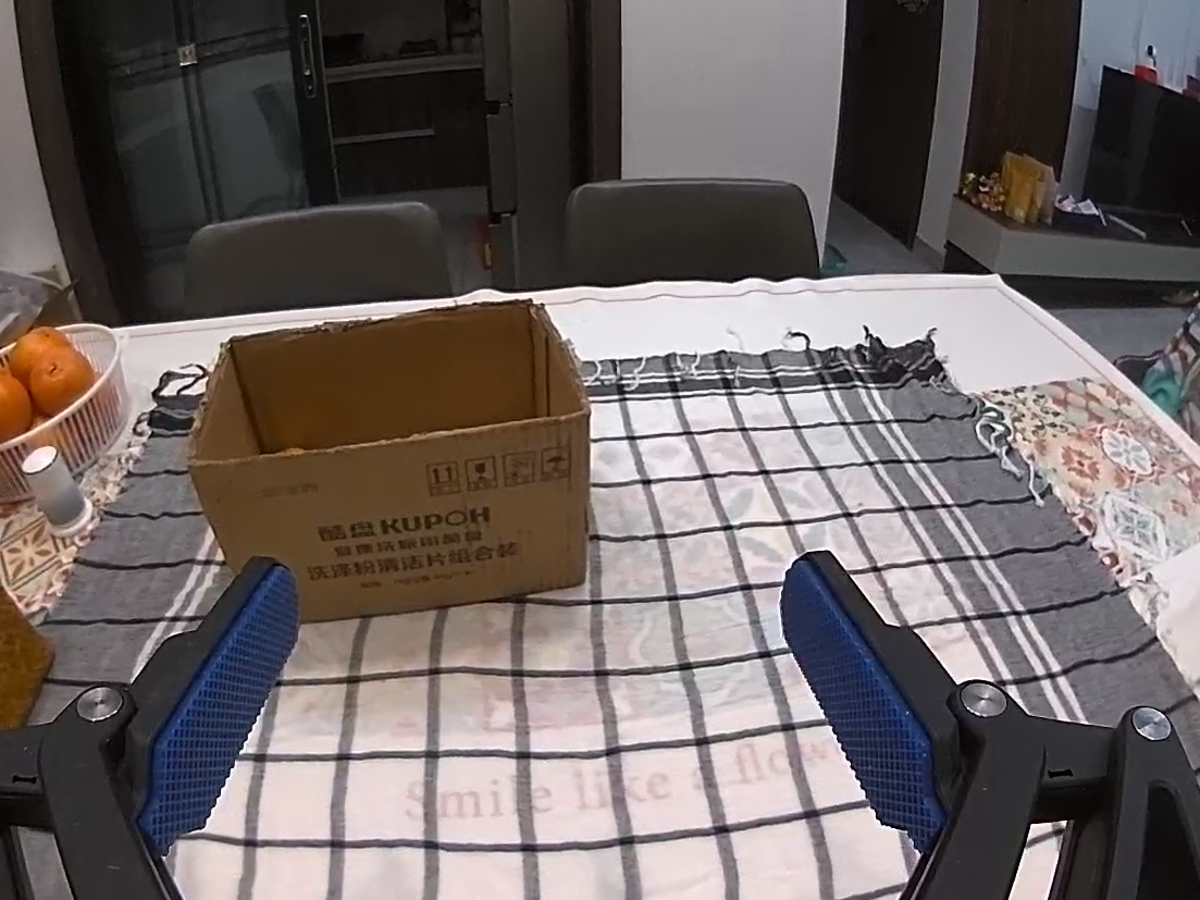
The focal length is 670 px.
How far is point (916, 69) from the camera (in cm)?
261.8
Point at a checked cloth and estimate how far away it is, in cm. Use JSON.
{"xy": [583, 814], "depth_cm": 30.6}
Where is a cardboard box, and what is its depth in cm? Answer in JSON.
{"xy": [408, 460], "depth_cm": 35.7}
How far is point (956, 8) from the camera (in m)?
2.176
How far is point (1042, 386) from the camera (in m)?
0.621
